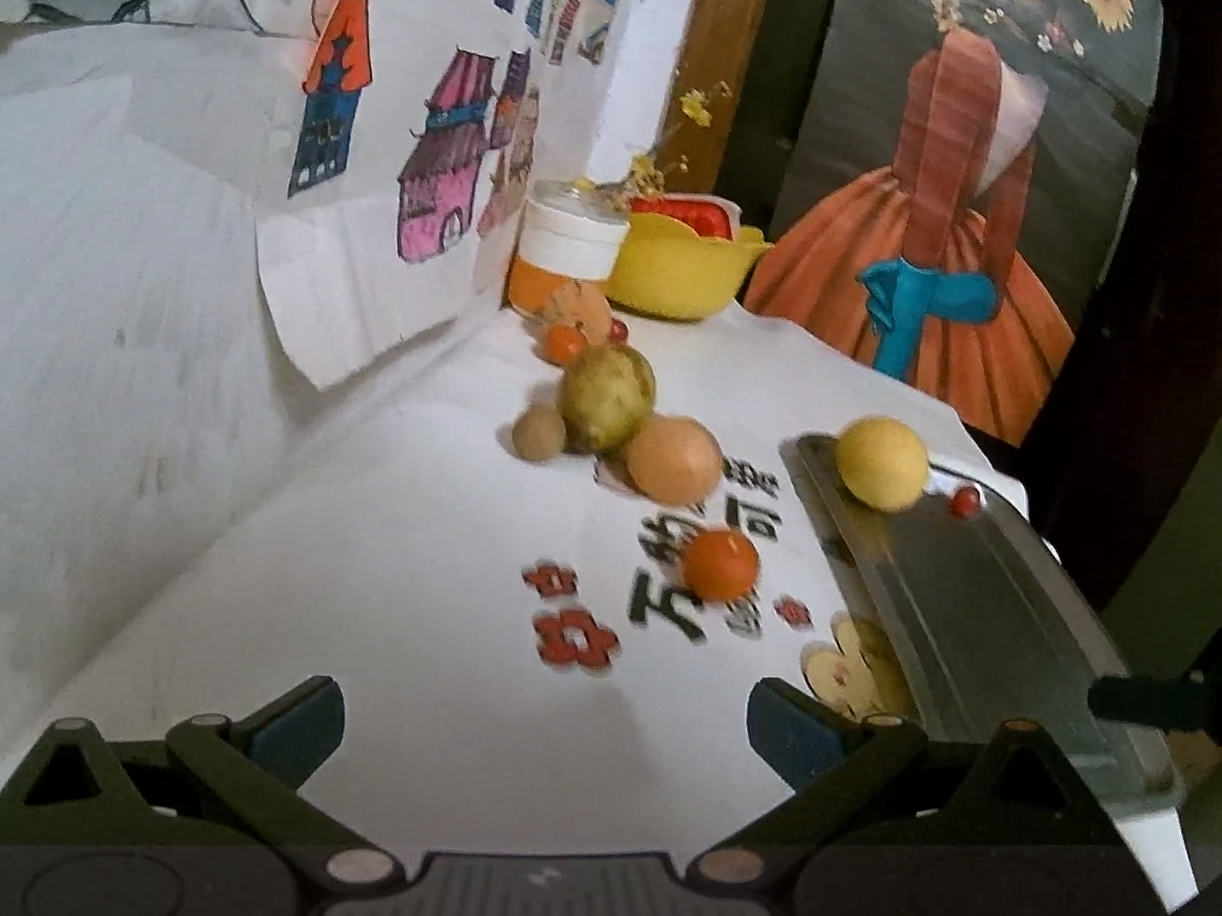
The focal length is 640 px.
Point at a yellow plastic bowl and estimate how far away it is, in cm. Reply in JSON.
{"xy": [679, 274], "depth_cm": 51.8}
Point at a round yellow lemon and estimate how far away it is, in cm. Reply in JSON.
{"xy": [883, 459], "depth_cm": 33.7}
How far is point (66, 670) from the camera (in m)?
0.148
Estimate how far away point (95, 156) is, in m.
0.105
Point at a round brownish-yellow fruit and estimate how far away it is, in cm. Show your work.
Location: (674, 459)
Edge pixels: (639, 431), (711, 492)
Span in the image = √((711 − 639)² + (492 − 431)²) = 94 px
Real span ≈ 4.6 cm
Depth = focal length × real span / span in the image = 640 × 4.6 / 94 = 31.3 cm
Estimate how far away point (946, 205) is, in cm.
73.8
